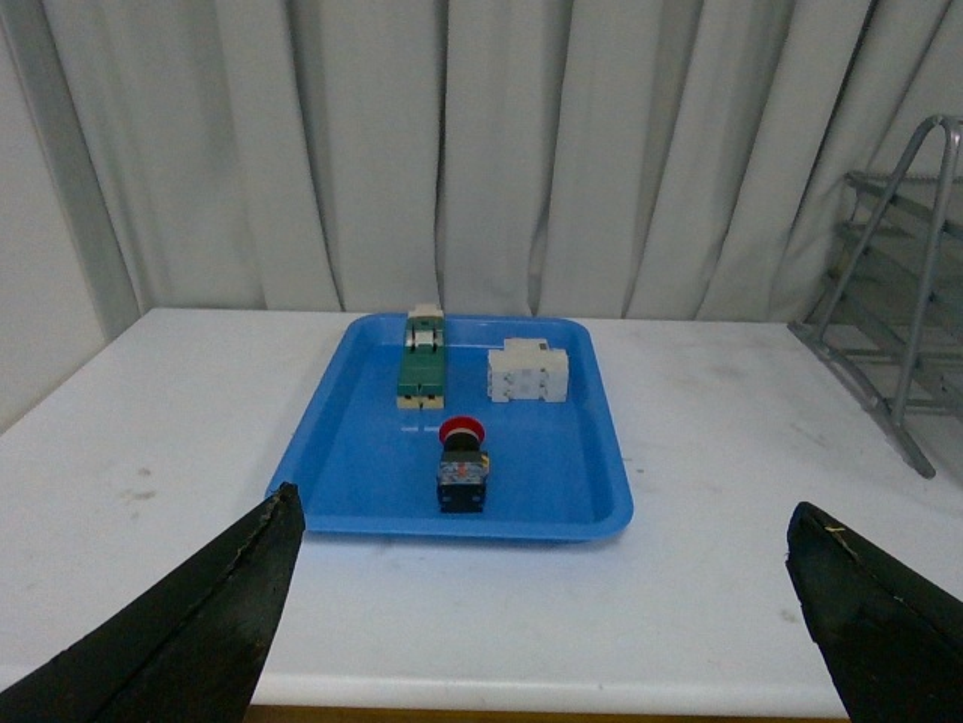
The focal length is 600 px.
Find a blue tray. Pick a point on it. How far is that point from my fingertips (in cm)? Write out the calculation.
Where the fingertips would meet: pixel (533, 497), depth ≈ 10.2 cm
Blue tray: pixel (363, 455), depth ≈ 51.7 cm
Forward = object depth − fingertip depth = 51.7 − 10.2 = 41.5 cm
Right of the fingertips ≈ -11.0 cm
Down from the fingertips ≈ 5.2 cm
Straight-line distance = √(forward² + right² + down²) = √(41.5² + (-11.0)² + 5.2²) = 43.2 cm
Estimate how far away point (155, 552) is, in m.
0.423
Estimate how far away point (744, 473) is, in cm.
50.6
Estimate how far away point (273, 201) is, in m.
0.660
